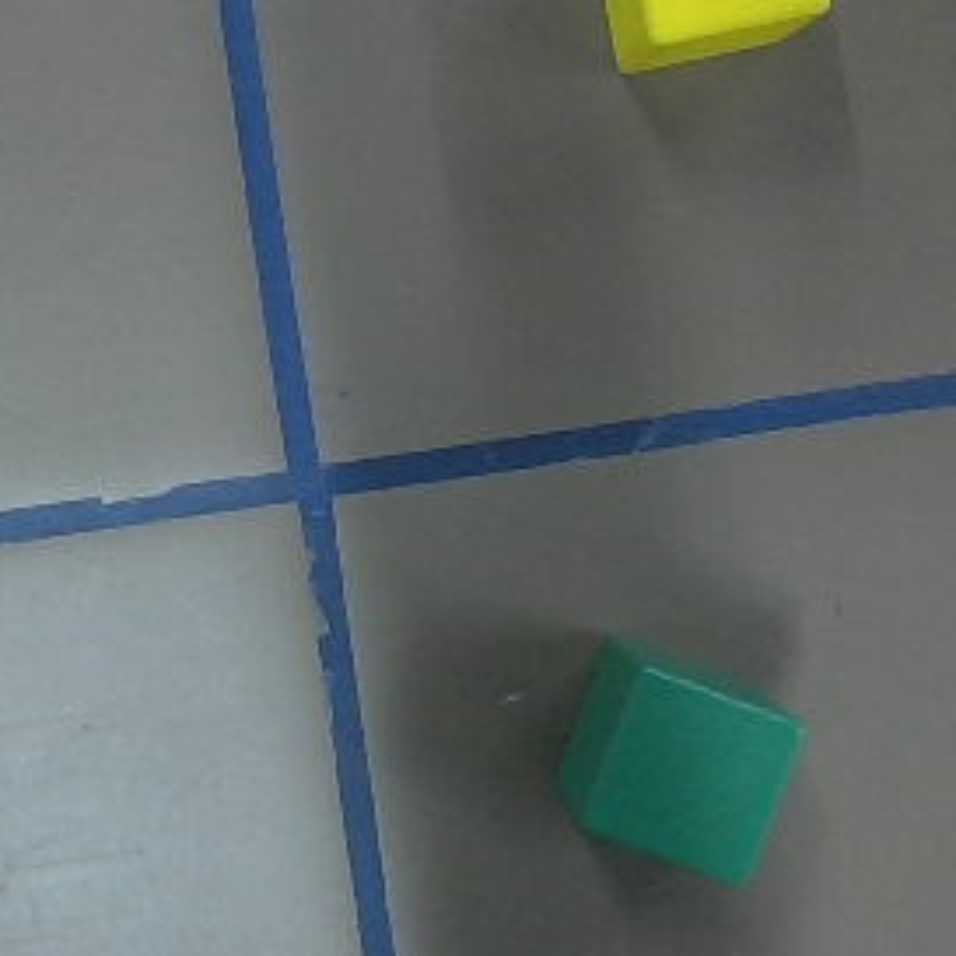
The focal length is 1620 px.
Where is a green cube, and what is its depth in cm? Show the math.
Location: (677, 761)
Opposite edges: (644, 854), (709, 676)
Apparent span = √((709 − 644)² + (854 − 676)²) = 189 px
True span ≈ 5.3 cm
Distance from the camera = focal length × true span ÷ apparent span = 1620 × 5.3 ÷ 189 = 45.4 cm
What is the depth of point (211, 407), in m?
0.488
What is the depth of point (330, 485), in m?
0.490
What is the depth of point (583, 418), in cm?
48.9
